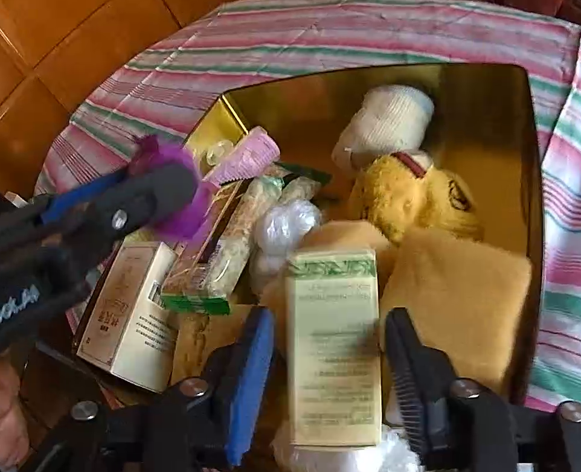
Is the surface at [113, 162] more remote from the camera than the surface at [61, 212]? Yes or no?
Yes
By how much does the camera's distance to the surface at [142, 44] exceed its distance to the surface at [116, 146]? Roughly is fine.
32 cm behind.
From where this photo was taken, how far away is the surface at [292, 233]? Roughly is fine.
Estimated at 22 cm.
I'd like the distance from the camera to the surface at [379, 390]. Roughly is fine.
About 11 cm from the camera.
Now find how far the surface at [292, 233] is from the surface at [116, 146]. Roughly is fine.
Close to 42 cm.
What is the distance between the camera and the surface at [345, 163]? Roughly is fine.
Maybe 25 cm.
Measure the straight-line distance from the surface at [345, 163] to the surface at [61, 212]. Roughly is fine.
They're about 18 cm apart.
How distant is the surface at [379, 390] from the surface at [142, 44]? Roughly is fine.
Straight line: 101 cm.
